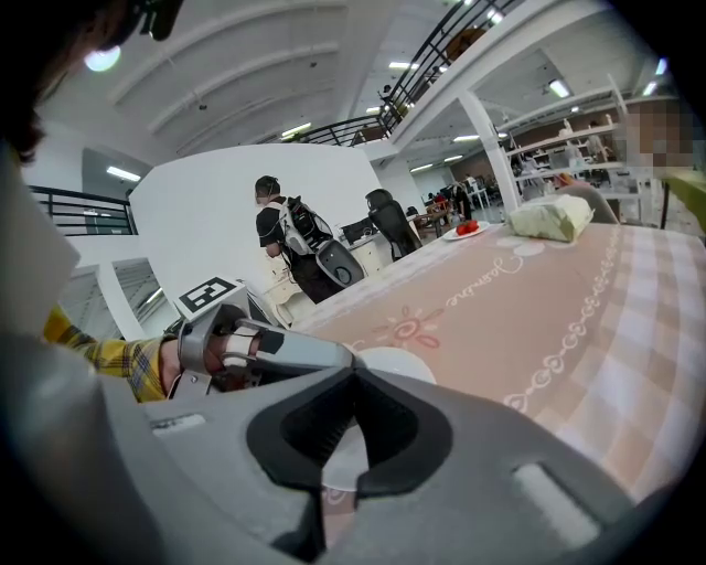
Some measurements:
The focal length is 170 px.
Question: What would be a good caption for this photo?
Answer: A gripper hovers over a table with a checkered-edge tablecloth in a large, bright indoor workspace.

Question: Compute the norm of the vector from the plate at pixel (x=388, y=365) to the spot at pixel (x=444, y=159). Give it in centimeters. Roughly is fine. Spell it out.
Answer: Five hundred seventy-two centimetres.

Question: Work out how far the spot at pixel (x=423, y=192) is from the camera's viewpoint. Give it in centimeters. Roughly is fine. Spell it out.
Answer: Four hundred thirty-four centimetres.

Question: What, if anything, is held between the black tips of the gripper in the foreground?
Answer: The gripper does not appear to be holding anything.

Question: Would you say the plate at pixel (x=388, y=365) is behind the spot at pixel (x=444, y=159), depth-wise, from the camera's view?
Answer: No.

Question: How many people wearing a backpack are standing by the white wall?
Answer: Just one

